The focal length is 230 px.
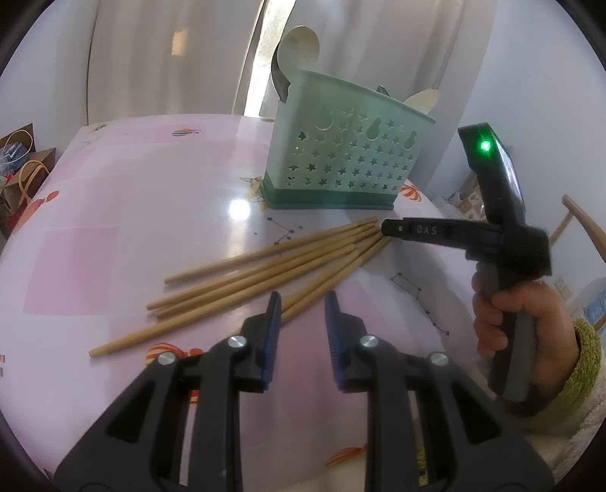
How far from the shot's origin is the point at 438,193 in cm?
145.7

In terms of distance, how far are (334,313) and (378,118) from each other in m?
0.193

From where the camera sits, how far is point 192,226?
18.9 centimetres

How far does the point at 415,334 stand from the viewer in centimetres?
16.2

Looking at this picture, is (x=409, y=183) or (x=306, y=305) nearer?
(x=306, y=305)

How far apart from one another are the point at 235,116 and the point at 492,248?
0.534m

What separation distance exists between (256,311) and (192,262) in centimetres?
6.3

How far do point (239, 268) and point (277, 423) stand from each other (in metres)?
0.113

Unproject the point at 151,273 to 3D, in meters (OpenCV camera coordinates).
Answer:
(-0.111, 0.023, 0.142)

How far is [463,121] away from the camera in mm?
1044

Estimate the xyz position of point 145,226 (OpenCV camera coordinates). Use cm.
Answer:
(-14.0, -1.3, 17.1)

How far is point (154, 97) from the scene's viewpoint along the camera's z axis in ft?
2.536

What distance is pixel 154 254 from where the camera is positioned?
0.508ft

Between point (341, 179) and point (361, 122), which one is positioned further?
point (341, 179)

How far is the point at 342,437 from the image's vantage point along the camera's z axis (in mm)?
96

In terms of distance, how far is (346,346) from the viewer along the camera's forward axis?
7.6 centimetres

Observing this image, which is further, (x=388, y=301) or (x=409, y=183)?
(x=409, y=183)
